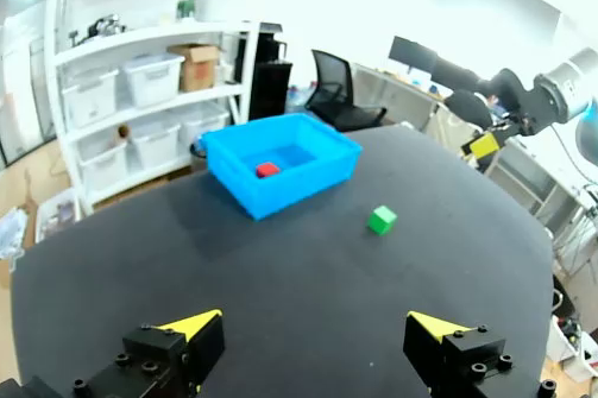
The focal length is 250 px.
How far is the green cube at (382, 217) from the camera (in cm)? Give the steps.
True span ≈ 4.6 cm
Edges: (373, 232), (389, 208)
Apparent span = sqrt((389 - 373)^2 + (232 - 208)^2) = 29 px
Depth = focal length * true span / apparent span = 250 * 4.6 / 29 = 39.7 cm
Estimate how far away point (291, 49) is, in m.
1.930
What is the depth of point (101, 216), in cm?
28.7
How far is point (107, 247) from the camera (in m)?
0.258
